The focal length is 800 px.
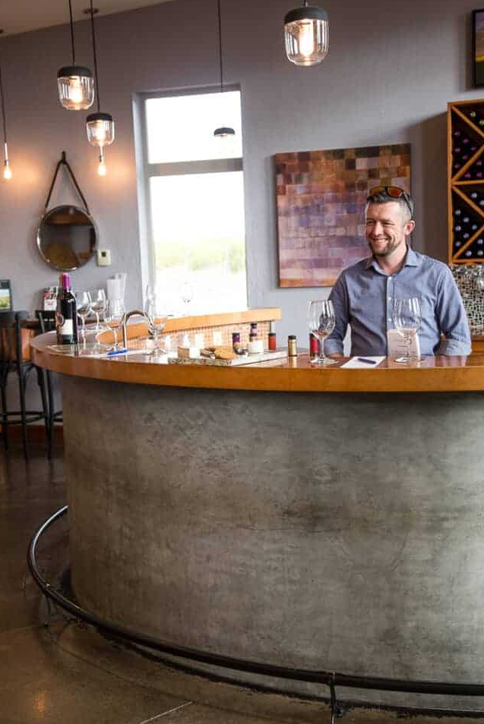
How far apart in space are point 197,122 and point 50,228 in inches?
64.2

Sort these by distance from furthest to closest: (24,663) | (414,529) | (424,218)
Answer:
(424,218), (24,663), (414,529)

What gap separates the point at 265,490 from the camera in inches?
105

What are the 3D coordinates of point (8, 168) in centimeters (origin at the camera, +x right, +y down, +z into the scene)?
(-213, -177, 726)

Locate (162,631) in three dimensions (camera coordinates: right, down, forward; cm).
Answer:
(-30, 101, 296)

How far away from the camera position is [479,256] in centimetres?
592

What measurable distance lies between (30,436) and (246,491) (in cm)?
511

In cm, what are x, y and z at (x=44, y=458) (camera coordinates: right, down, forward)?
(-163, 79, 655)

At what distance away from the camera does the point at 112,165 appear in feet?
23.1

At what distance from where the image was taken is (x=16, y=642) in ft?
10.5

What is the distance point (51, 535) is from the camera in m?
4.55

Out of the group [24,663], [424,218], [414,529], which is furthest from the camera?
[424,218]

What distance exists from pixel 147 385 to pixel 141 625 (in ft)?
3.06

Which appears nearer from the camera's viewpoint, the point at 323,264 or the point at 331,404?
the point at 331,404

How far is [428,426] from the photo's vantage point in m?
2.49

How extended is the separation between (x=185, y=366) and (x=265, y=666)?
100 cm

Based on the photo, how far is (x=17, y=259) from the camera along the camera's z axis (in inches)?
290

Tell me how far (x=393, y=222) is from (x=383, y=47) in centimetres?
355

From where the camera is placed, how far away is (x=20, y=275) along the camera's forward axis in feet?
24.2

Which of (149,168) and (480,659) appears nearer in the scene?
(480,659)

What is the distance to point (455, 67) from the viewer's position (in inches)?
242

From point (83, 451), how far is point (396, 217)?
163cm

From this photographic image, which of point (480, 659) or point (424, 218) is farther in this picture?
point (424, 218)
